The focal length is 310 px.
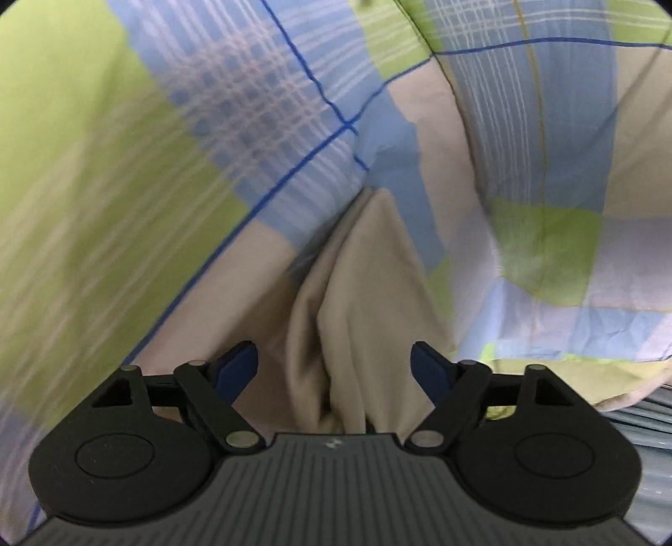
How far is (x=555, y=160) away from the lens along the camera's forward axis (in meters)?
0.21

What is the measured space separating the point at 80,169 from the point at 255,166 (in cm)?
7.4

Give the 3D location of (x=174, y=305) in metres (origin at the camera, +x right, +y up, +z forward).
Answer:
(-0.064, -0.011, 0.110)

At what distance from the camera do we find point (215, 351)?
126mm

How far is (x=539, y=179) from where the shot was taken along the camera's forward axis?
0.787 feet

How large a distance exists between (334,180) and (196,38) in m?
0.10

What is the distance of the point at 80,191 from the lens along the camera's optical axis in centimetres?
7.5

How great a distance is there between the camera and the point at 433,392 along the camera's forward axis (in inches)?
4.32

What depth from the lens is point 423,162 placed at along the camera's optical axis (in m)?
0.23

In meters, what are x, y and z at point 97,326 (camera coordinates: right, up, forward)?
(-0.086, -0.018, 0.087)

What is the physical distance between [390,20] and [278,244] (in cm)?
18.8

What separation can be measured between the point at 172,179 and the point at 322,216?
7.9 cm

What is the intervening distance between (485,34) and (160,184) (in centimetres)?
23.5

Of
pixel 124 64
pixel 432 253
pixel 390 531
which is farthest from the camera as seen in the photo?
pixel 432 253

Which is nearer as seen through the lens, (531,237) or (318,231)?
(318,231)

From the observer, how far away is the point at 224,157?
4.52 inches

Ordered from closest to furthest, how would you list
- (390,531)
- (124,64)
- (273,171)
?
(390,531), (124,64), (273,171)

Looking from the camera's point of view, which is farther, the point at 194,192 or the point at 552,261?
the point at 552,261

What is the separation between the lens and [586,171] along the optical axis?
19.5cm

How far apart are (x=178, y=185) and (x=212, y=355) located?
7.2cm

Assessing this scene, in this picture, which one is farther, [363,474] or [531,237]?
[531,237]

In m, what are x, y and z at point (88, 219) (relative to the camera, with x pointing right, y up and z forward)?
(-0.084, 0.020, 0.079)

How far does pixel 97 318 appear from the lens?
0.09 metres
